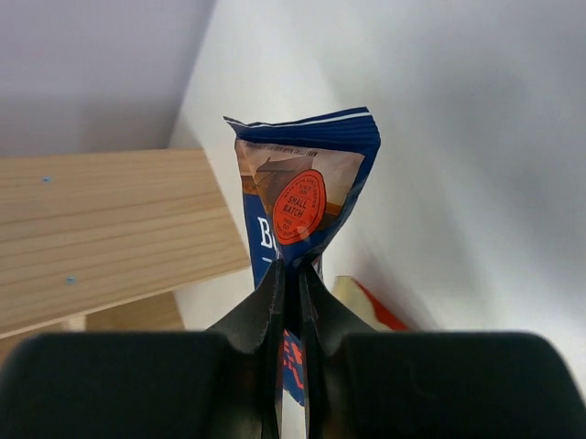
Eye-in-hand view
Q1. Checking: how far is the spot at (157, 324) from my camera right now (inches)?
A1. About 29.6 inches.

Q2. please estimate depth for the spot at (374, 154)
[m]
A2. 0.129 metres from the camera.

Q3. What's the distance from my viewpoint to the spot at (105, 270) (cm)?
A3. Around 39.1 centimetres.

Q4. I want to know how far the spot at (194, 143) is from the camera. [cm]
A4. Close to 56.5 centimetres.

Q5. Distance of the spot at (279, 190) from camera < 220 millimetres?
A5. yes

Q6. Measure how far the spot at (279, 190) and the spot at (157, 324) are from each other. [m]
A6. 0.718 metres

